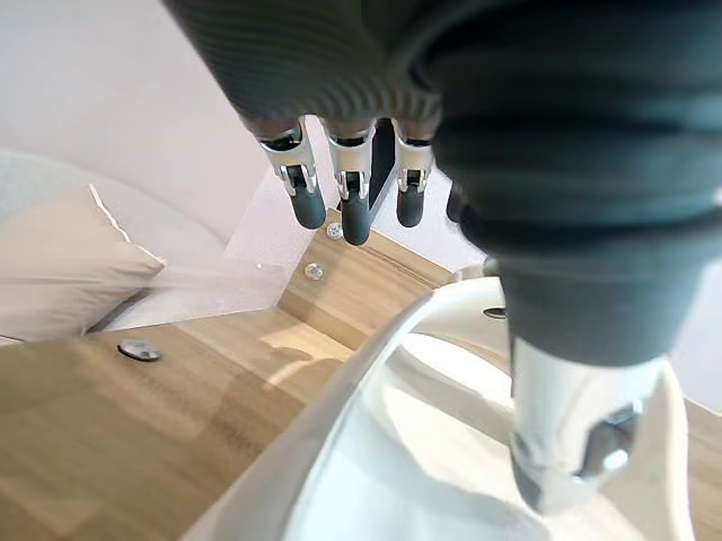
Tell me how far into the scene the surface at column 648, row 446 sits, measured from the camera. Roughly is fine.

13 centimetres

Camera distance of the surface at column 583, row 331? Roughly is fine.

6 centimetres

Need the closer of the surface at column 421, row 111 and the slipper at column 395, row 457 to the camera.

the surface at column 421, row 111

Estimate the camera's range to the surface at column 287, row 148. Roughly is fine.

13 centimetres

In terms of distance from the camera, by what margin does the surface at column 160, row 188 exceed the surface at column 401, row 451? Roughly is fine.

70 centimetres

